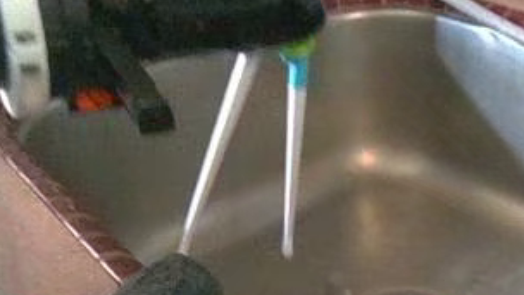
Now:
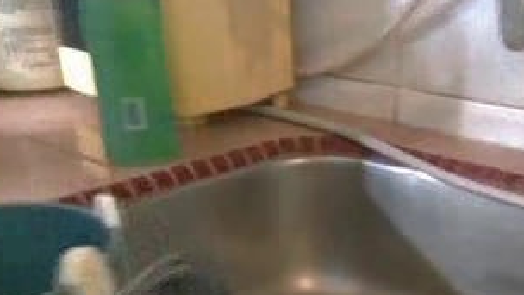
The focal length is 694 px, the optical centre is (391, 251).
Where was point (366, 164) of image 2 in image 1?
[438, 20]
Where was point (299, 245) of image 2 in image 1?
[360, 114]
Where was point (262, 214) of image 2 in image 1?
[317, 78]
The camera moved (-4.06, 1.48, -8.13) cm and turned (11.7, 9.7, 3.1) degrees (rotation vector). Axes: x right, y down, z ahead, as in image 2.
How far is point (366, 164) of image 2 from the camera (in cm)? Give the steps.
In image 1: (438, 20)
Lens distortion: small
Corrected for the turn = (438, 20) rotated by (-11.7, -9.7, -3.1) degrees = (312, 170)
Shift in x = 312 - 366 = -54 px
Pixels from centre = 312 - 391 = -79 px
Depth = (focal length * move right - pixels from centre * move ahead) / shift = (694 * (-4.06) - (-79) * (-8.13)) / (-54) = (-2817.64 - 642.27) / (-54) = -3459.91 / (-54) = 64.1 cm
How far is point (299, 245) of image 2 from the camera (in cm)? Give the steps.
In image 1: (360, 114)
Lens distortion: small
Corrected for the turn = (360, 114) rotated by (-11.7, -9.7, -3.1) degrees = (238, 261)
Shift in x = 238 - 299 = -61 px
Pixels from centre = 238 - 391 = -153 px
Depth = (focal length * move right - pixels from centre * move ahead) / shift = (694 * (-4.06) - (-153) * (-8.13)) / (-61) = (-2817.64 - 1243.89) / (-61) = -4061.53 / (-61) = 66.6 cm
